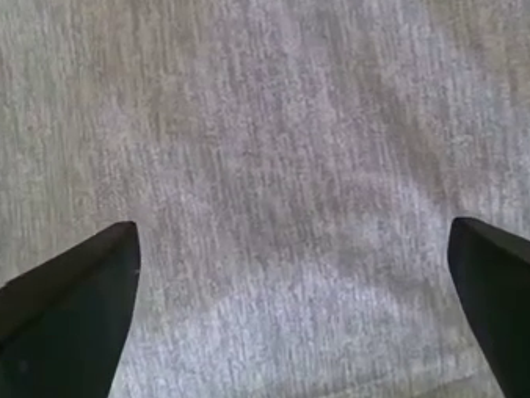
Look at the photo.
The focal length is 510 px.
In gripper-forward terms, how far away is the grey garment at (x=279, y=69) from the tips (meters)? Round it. 0.06 m
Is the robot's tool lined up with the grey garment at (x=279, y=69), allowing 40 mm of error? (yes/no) yes
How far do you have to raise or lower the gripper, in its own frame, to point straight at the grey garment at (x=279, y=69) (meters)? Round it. 0.03 m up
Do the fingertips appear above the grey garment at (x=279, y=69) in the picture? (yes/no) no
